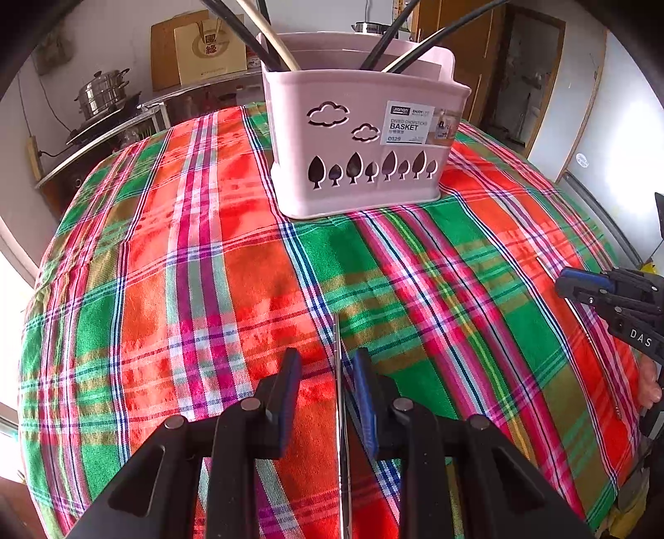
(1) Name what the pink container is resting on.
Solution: A plaid tablecloth
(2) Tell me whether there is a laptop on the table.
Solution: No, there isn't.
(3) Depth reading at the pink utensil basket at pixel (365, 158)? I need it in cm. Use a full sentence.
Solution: The camera is 16.3 cm from the pink utensil basket at pixel (365, 158).
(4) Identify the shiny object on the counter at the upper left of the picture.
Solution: It is a metal cooking pot with a lid.
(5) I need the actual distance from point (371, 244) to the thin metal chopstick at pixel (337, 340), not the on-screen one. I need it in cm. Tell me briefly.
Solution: Straight line: 7.5 cm.
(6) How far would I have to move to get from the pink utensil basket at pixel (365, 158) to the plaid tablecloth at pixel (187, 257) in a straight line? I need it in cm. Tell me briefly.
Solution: That's roughly 14.4 cm.
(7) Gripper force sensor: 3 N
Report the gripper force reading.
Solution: 3 N
